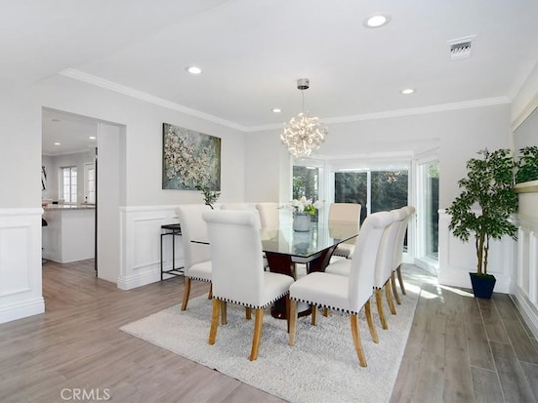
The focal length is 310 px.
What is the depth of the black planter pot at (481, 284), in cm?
358.8
